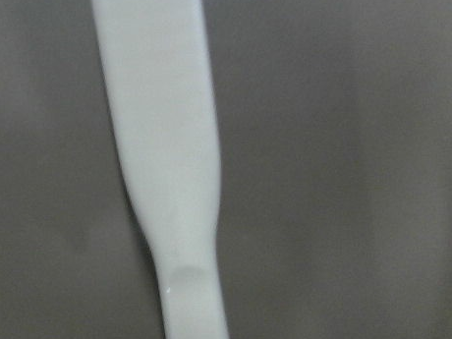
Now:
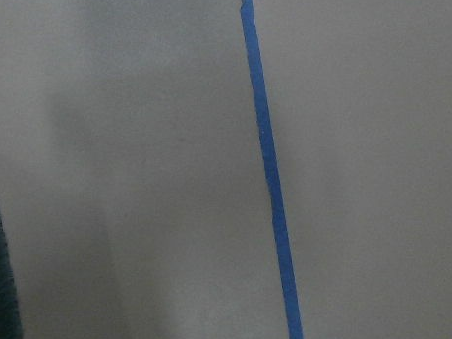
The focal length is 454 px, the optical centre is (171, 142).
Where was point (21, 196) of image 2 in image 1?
out of view
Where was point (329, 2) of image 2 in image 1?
out of view
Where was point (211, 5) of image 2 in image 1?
out of view
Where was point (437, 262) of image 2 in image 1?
out of view
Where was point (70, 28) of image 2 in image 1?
out of view
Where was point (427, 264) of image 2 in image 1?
out of view
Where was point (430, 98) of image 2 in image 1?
out of view
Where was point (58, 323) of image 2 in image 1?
[259, 169]
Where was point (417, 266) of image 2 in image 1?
out of view
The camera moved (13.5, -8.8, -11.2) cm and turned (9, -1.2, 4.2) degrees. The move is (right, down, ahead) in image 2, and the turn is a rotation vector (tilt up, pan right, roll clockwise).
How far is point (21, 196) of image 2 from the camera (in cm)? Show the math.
Same point in image 1: out of view, so can't triangulate
Estimated depth ≈ 34.2 cm
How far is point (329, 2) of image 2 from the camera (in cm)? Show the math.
Same point in image 1: out of view, so can't triangulate
Estimated depth ≈ 33.9 cm
